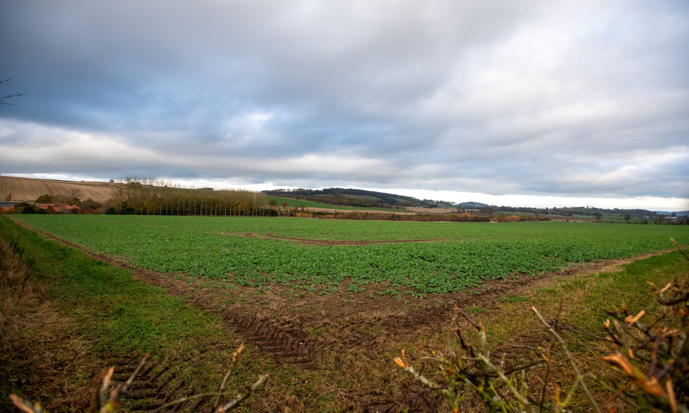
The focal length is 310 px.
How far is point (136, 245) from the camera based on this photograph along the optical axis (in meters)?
21.1

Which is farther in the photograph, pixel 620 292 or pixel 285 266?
pixel 285 266

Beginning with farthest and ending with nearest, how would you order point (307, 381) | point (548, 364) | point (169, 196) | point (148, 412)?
point (169, 196) → point (307, 381) → point (148, 412) → point (548, 364)

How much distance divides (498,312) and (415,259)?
7.25m

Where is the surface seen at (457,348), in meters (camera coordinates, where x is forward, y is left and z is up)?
(6.43, -2.36, -2.96)

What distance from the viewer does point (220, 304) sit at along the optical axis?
9.59 meters

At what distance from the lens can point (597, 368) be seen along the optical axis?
539 centimetres

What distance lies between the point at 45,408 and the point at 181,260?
1203cm

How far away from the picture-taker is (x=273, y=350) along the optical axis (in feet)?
22.3

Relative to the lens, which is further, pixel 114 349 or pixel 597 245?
pixel 597 245

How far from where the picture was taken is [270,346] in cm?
699

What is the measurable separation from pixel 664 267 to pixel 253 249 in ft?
71.6

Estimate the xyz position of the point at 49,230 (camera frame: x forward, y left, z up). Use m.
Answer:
(30.42, 29.23, -2.36)

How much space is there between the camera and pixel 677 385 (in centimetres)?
142

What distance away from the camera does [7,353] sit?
487cm

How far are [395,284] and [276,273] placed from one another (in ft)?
17.3

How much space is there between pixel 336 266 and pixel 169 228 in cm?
3028

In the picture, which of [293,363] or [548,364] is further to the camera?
[293,363]

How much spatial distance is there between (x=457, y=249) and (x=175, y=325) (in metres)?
16.8

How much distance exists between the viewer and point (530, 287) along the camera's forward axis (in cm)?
1273

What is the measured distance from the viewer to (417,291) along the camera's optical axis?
1162cm

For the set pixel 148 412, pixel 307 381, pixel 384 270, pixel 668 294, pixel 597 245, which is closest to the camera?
pixel 148 412

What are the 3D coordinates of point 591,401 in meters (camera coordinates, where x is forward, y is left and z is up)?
(1.37, -1.10, -0.87)
